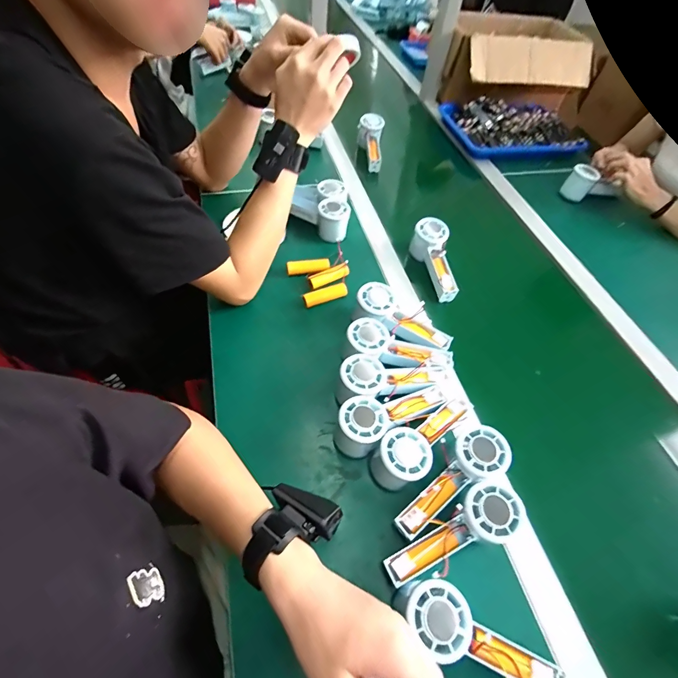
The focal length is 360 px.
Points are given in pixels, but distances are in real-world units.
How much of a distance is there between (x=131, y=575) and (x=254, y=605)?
0.861ft

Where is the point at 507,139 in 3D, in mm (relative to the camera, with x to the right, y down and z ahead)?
(437, -518, 935)

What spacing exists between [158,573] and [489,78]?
122.7 cm

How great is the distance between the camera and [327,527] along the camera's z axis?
1.116ft

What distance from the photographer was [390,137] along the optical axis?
1716 millimetres

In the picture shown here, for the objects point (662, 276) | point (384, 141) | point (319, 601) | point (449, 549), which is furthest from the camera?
point (384, 141)

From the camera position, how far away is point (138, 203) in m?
0.39

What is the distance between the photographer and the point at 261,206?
491 mm

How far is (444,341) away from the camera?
52.3 centimetres

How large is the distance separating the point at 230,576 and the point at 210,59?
51.48 inches

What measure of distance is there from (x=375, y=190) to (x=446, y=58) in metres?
0.86

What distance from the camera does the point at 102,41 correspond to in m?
0.38

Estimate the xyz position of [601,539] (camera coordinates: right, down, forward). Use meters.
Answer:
(0.391, 0.299, 0.538)

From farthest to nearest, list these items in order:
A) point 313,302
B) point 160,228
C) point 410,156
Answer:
point 410,156 > point 313,302 > point 160,228

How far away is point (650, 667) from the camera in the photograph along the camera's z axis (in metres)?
0.44

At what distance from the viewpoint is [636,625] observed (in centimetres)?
46.9

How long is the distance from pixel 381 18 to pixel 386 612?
207.8 centimetres

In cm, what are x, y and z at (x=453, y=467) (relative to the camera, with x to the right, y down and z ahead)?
(13.0, 14.6, 41.1)

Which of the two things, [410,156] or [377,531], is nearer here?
[377,531]

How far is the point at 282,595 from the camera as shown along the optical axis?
279 mm

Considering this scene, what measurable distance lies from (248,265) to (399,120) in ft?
4.96

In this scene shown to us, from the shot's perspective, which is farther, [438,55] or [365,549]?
[438,55]

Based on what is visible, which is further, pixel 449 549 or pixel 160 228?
pixel 160 228
